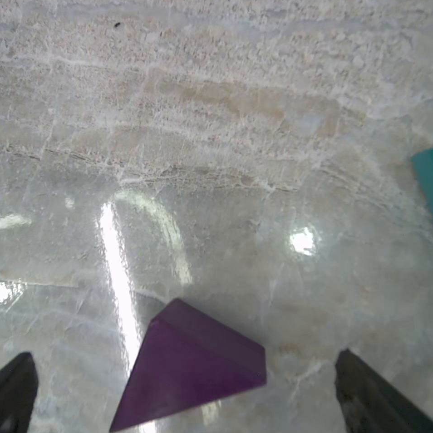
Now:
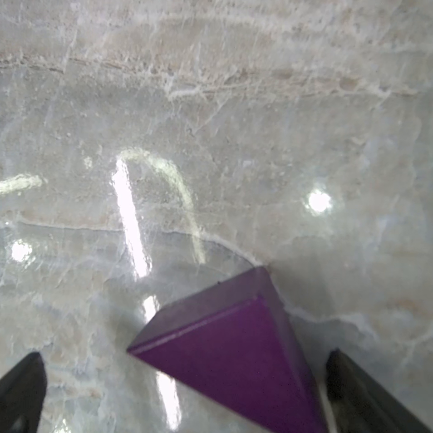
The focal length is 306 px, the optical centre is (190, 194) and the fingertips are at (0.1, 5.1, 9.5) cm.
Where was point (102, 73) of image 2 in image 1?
[70, 162]
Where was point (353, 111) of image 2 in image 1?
[251, 200]
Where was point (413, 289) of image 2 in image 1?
[297, 336]
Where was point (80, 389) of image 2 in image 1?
[40, 426]
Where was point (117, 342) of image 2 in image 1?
[73, 383]
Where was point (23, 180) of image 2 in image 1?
[2, 244]
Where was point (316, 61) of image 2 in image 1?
[224, 162]
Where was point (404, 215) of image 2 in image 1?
[288, 278]
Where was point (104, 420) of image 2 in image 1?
out of view
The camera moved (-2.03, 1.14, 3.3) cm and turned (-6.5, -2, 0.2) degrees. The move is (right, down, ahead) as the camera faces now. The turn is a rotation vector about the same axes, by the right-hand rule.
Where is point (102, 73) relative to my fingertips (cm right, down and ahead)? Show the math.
Same point in image 1: (70, 162)
Lens distortion: small, but non-square pixels can throw off triangulation
Depth ≈ 11.5 cm
Right of the camera ≈ -3.3 cm
Down from the camera ≈ -4.2 cm
From the fingertips = (right, down, depth) - fingertips = (-3.3, -4.2, 11.5) - (0.1, 5.1, 9.5) = (-3.4, -9.3, 2.0) cm
Between the fingers? no
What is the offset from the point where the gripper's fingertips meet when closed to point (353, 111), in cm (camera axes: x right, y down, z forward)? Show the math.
Same point in image 1: (251, 200)
Lens distortion: small
With the camera's turn undone = (251, 200) rotated by (6.5, 2, -0.2) degrees = (262, 165)
Parallax in x = 262 - 353 = -91 px
Pixels from centre = 262 - 190 = 72 px
Depth = (focal length * move right - pixels from centre * move ahead) / parallax = (306 * (-2.03) - 72 * 3.3) / (-91) = (-621.18 - 237.6) / (-91) = -858.78 / (-91) = 9.4 cm
Right of the camera ≈ 5.1 cm
Down from the camera ≈ -2.4 cm
From the fingertips = (right, down, depth) - fingertips = (5.1, -2.4, 9.4) - (0.1, 5.1, 9.5) = (5.0, -7.5, -0.1) cm
Between the fingers? no
